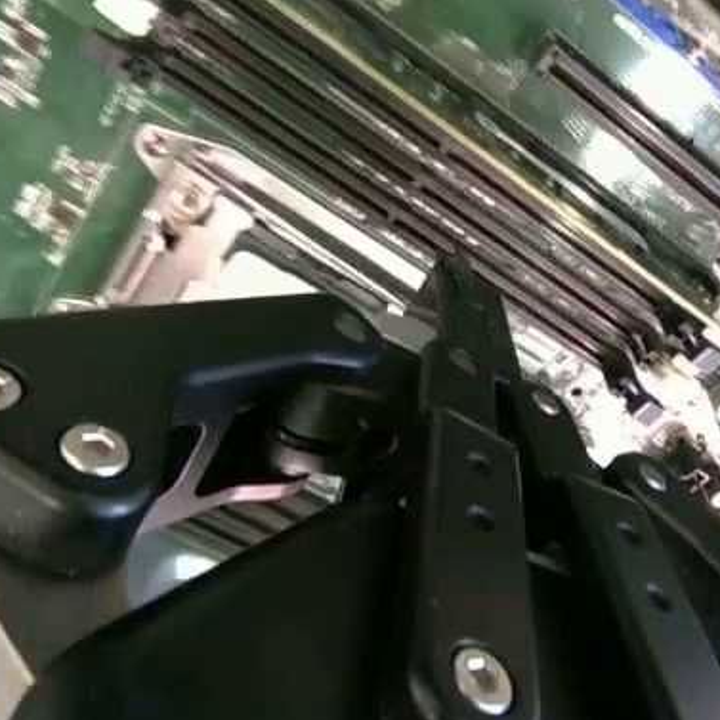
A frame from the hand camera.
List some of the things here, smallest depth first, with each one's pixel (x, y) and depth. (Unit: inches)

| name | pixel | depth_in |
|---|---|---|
| black memory slot | [382, 153] | 6.8 |
| black memory slot | [327, 169] | 6.9 |

